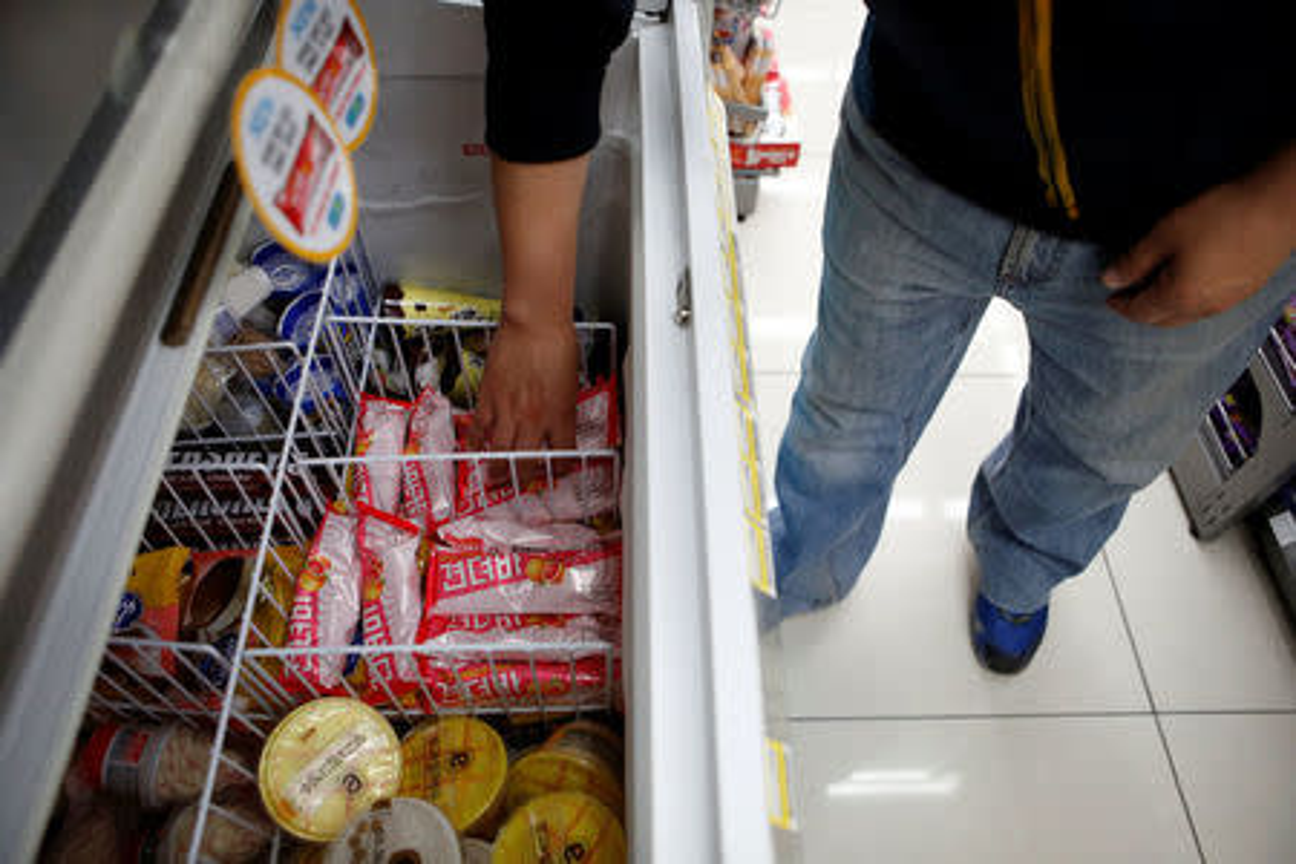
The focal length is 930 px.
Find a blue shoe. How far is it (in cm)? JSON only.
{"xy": [1006, 635], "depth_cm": 116.7}
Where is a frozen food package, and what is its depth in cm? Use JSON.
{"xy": [519, 684], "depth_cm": 76.5}
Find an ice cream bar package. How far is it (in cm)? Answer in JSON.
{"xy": [516, 632], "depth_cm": 77.9}
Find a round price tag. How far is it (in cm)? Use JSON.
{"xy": [295, 165], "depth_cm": 42.6}
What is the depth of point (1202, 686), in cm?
121.0
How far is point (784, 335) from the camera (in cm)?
158.2
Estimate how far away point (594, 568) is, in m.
0.798
